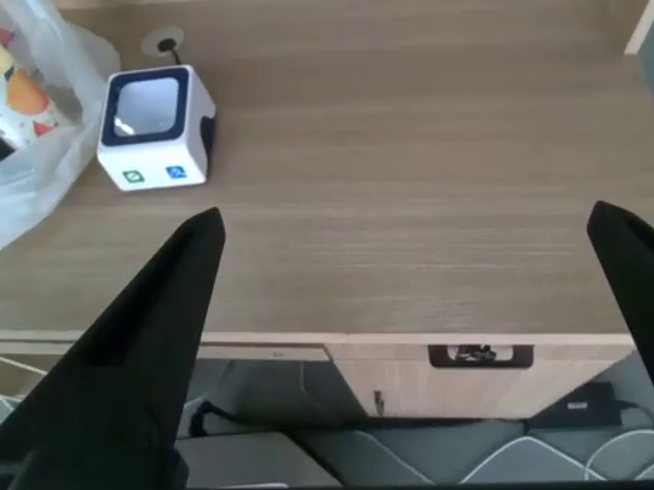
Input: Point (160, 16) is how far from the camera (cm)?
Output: 68.0 centimetres
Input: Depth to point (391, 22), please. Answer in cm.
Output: 61.8 centimetres
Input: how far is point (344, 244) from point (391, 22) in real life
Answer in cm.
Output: 34.3 centimetres
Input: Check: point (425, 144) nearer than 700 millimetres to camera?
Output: Yep
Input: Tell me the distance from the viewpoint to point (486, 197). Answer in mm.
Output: 468 millimetres
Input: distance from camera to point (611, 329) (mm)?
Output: 388 millimetres
